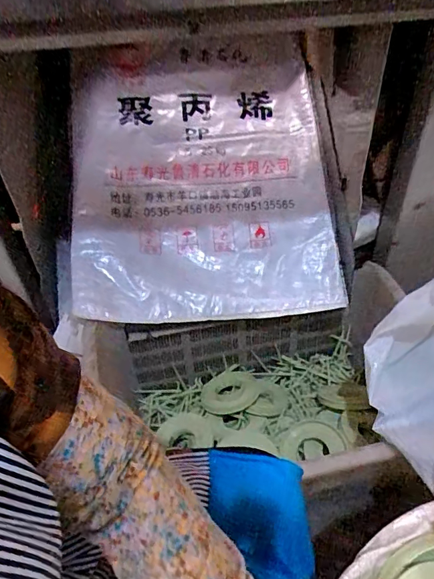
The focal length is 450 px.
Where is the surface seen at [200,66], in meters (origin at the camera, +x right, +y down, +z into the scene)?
(-0.037, -0.502, 1.054)

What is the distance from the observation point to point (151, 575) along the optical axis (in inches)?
12.69

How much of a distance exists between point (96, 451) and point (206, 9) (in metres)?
0.520

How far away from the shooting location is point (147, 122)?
3.465 ft

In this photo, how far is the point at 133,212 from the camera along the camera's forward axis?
39.05 inches

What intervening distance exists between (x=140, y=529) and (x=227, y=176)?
81.4cm

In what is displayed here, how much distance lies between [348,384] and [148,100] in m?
0.803

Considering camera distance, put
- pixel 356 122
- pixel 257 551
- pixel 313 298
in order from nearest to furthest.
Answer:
pixel 257 551 < pixel 313 298 < pixel 356 122

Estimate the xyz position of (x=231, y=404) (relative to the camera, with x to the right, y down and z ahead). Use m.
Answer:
(0.032, 0.246, 0.940)

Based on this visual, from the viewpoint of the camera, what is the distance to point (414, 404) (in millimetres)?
684

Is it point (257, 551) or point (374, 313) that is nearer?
point (257, 551)

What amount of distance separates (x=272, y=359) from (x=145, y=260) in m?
0.374

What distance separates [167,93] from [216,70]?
124 millimetres

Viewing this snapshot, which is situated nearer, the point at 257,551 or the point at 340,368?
the point at 257,551

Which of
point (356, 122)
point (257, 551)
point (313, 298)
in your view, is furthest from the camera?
point (356, 122)

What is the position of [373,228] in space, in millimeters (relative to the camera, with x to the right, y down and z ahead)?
(352, -136, 1012)

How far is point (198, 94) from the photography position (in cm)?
105.5

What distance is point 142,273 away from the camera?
3.120ft

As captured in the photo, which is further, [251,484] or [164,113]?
[164,113]

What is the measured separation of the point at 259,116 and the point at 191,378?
0.632 metres

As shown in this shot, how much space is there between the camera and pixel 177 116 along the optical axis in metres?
1.069

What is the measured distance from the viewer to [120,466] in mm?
345

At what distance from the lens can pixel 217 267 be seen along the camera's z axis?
96.7 centimetres
